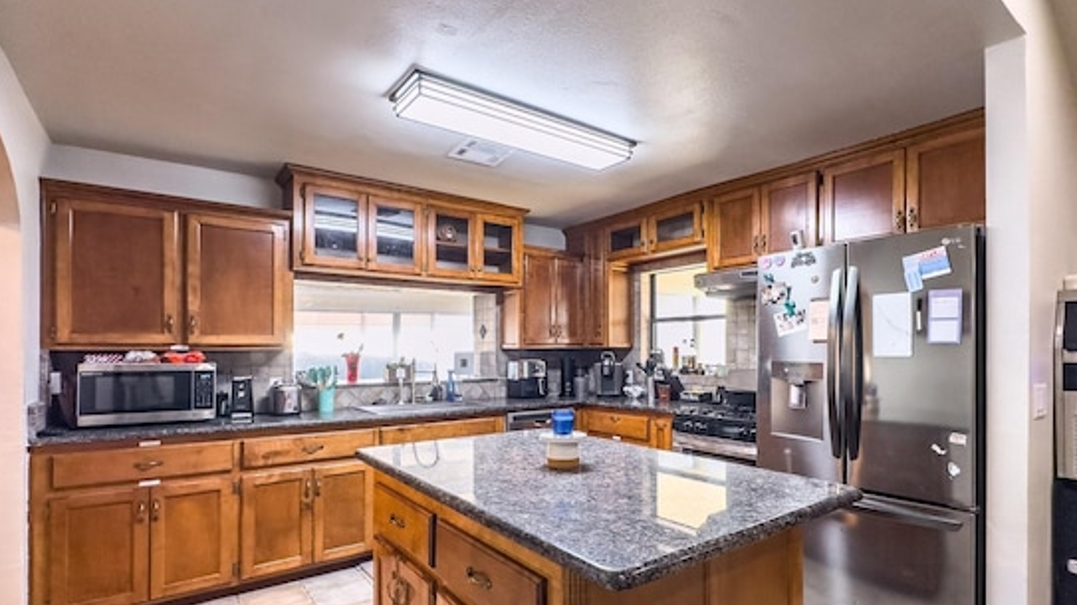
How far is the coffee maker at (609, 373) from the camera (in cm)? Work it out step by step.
Opposite edges: (608, 350), (609, 397)
Real span ≈ 40.6 cm
Apparent span = √((609 − 608)² + (397 − 350)²) = 47 px
Focal length ≈ 570 px
Depth = focal length × real span / apparent span = 570 × 40.6 / 47 = 492.4 cm
